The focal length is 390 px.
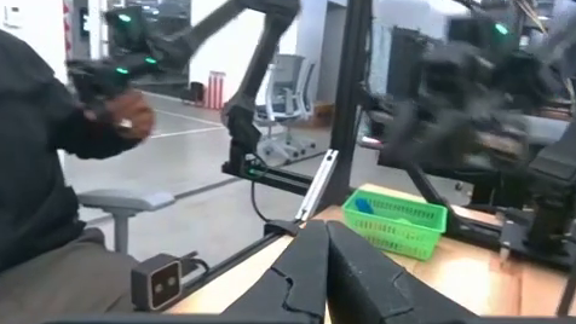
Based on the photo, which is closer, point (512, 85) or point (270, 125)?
point (512, 85)

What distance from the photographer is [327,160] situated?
0.742m

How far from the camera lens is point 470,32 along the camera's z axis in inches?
17.17

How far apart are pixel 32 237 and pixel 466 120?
0.736 meters

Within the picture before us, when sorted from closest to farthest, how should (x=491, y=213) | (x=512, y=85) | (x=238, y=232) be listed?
(x=512, y=85)
(x=491, y=213)
(x=238, y=232)

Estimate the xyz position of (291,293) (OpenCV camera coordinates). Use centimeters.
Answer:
(0.0, 2.2, 6.4)

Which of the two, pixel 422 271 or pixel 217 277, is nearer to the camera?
pixel 217 277

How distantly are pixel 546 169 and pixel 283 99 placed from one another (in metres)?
3.543

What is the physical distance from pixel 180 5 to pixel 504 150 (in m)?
5.230

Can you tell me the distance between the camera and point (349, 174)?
770 mm

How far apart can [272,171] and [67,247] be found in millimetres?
445

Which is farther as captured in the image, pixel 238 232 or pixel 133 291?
pixel 238 232

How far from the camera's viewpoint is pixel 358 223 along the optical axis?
1.974 feet

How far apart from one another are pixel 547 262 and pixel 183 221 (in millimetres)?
2188

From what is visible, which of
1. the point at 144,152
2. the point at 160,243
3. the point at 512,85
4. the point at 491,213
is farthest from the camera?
the point at 144,152

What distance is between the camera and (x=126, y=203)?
909 millimetres

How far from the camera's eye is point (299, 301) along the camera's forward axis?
0.062m

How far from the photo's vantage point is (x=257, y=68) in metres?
0.851

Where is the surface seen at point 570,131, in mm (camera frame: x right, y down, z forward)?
(416, -45, 567)

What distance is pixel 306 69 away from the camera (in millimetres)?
4077

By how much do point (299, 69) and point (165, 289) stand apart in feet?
12.445

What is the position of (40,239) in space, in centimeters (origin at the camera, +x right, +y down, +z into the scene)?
(-45.7, 14.5, 72.3)

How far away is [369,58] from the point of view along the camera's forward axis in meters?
0.713
